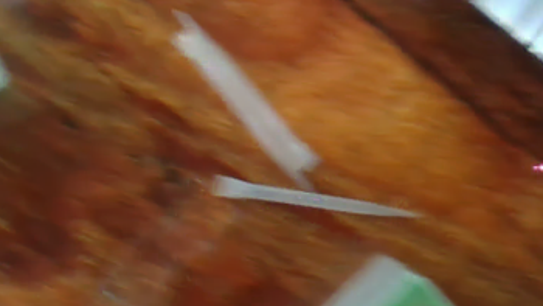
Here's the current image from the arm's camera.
The spot at (318, 229) — depth?
Answer: I'd say 0.531 meters.
Say the depth of the spot at (84, 249).
Answer: 0.534 meters.
Report the depth value at the spot at (501, 93).
Answer: It's roughly 0.529 meters from the lens.
Estimate how far from the lens the spot at (107, 17) is.
Answer: About 0.537 meters from the camera.
How far from the camera would you say the spot at (38, 109) is?
Answer: It's about 0.537 meters away.
how far between the spot at (318, 229) and the spot at (107, 17)
Answer: About 0.226 meters, straight-line.
distance from the spot at (104, 98) to the spot at (325, 292)?
Answer: My estimate is 0.222 meters.
